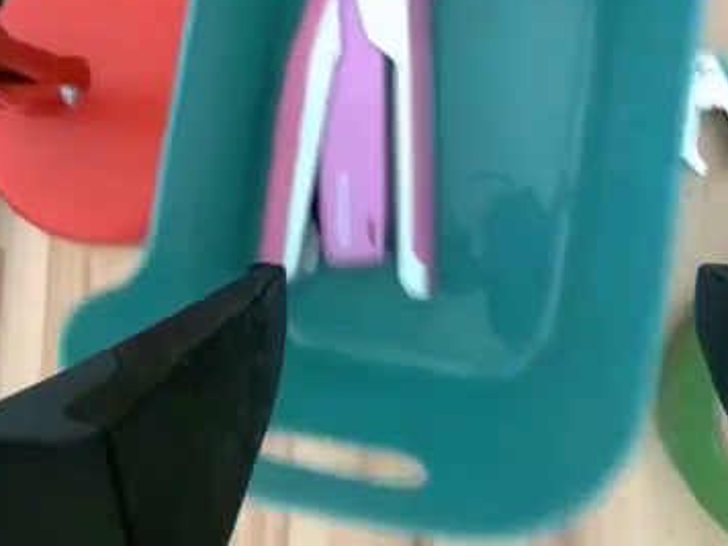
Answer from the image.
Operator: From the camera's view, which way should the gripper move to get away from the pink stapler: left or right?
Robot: right
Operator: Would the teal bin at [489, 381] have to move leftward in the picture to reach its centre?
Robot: yes
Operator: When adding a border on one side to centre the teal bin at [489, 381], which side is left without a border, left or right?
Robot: left
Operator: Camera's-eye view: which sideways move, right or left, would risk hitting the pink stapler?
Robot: left
